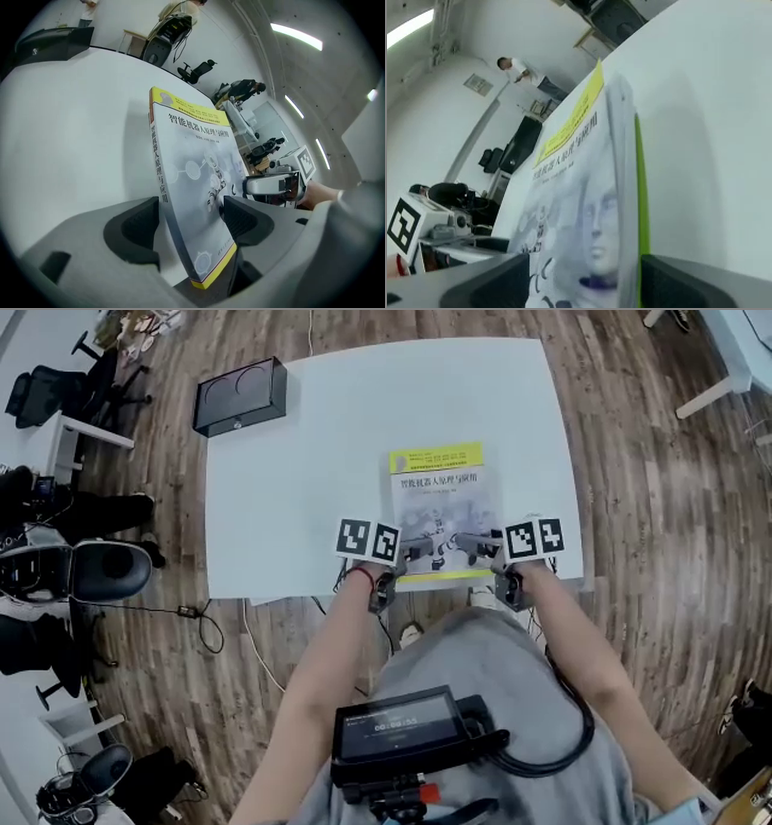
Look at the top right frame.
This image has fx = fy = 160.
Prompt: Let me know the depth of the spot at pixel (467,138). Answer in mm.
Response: The range from the camera to the spot at pixel (467,138) is 2633mm.

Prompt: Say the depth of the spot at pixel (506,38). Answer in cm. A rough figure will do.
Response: The range from the camera to the spot at pixel (506,38) is 287cm.

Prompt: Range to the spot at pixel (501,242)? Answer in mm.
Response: The spot at pixel (501,242) sits 206mm from the camera.

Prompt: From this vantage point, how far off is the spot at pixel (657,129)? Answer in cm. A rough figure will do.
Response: The spot at pixel (657,129) lies at roughly 16cm from the camera.

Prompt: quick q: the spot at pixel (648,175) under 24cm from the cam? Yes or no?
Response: Yes

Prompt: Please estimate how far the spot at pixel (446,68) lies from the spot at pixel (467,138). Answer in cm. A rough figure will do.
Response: From the spot at pixel (446,68) to the spot at pixel (467,138) it is 177cm.

